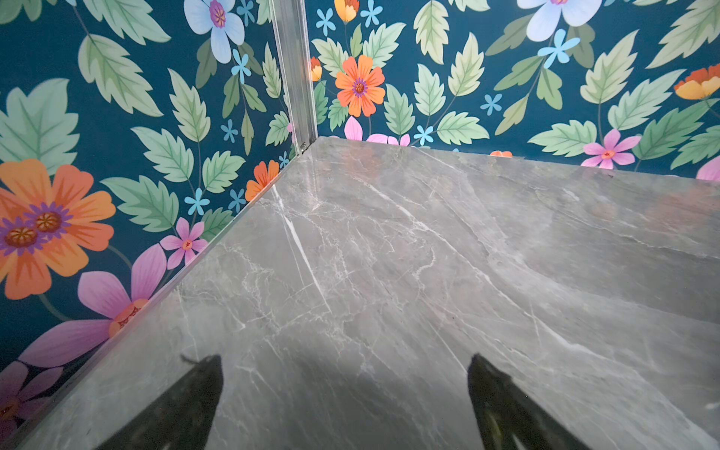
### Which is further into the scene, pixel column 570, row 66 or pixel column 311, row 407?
pixel column 570, row 66

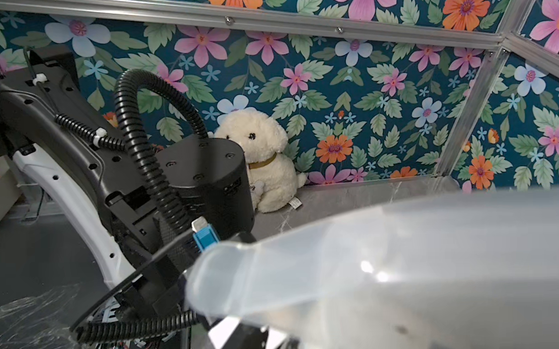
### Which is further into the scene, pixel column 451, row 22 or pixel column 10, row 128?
pixel column 451, row 22

